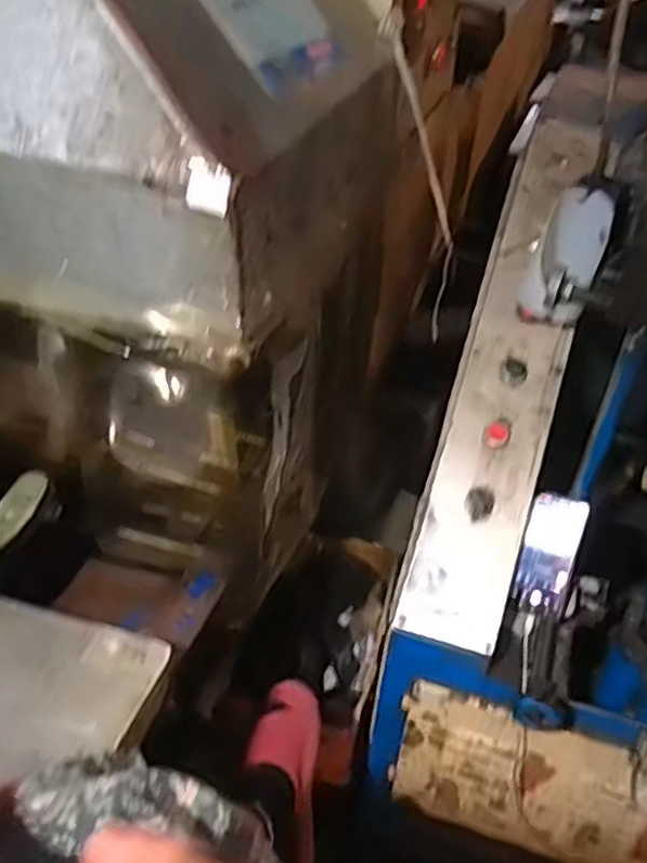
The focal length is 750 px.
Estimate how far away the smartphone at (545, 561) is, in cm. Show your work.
Edges: (564, 496), (533, 611)
Actual size across the view ≈ 15.6 cm
Apparent size = √((564 - 533)² + (611 - 496)²) = 119 px
Distance = focal length · actual size / apparent size = 750 · 15.6 / 119 = 98.3 cm
